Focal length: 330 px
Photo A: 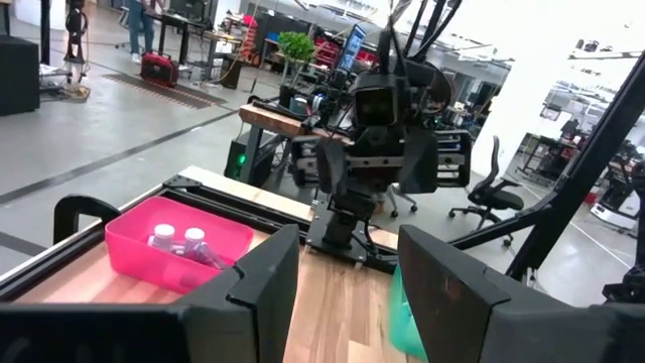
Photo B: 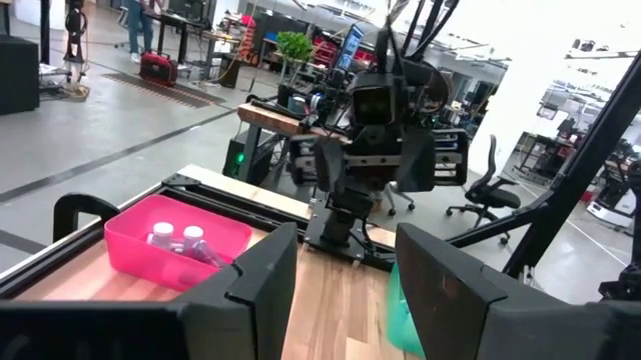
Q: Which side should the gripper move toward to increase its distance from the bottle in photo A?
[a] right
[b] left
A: a
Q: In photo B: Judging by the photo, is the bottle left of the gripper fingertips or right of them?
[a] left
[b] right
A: a
